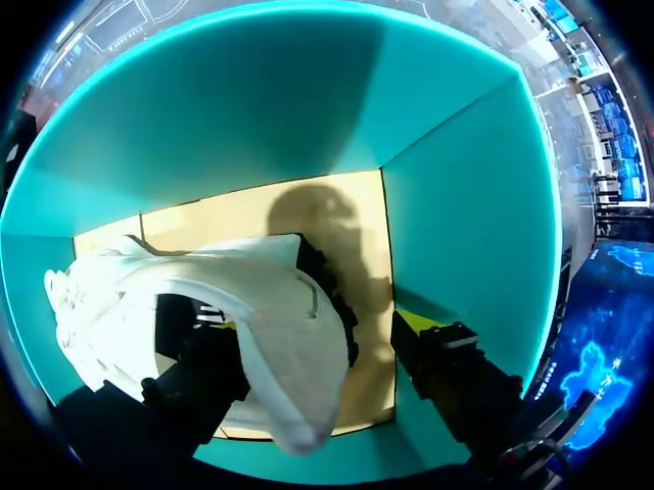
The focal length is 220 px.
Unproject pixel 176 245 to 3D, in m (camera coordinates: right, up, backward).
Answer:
(-0.124, -0.008, -0.141)

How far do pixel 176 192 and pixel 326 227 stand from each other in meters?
0.11

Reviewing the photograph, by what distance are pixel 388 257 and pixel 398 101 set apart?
0.13 meters

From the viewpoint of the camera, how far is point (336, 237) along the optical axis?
0.16 meters

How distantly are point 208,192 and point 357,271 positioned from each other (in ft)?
0.41

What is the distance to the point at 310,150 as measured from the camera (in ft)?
0.34

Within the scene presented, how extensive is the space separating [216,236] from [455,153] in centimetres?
16.2

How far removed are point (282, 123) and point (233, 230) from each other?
10.2cm

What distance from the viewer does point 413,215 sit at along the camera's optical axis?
0.431 ft

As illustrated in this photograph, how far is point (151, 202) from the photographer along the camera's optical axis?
0.11m

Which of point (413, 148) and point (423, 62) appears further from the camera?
point (413, 148)

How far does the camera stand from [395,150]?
0.12m

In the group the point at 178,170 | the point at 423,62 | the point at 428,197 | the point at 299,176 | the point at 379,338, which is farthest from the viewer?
the point at 379,338

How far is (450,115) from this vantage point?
7.6 centimetres

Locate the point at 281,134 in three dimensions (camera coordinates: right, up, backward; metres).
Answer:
(-0.020, 0.041, -0.081)

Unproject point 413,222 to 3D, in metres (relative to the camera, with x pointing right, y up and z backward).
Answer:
(0.052, 0.008, -0.132)

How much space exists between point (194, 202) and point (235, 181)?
50 mm

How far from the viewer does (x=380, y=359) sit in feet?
0.58

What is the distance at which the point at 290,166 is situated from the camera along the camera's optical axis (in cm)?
12.3

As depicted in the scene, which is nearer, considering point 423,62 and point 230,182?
point 423,62

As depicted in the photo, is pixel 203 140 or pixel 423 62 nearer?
pixel 423 62

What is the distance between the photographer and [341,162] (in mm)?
134

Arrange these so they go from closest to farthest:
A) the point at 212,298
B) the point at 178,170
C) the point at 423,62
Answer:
1. the point at 423,62
2. the point at 212,298
3. the point at 178,170
